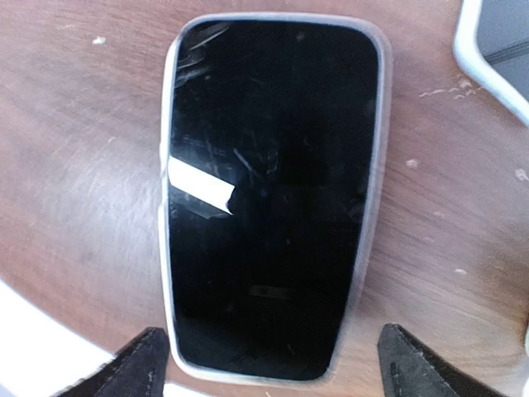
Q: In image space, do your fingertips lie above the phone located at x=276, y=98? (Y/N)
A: N
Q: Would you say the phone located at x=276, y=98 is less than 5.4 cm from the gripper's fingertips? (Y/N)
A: N
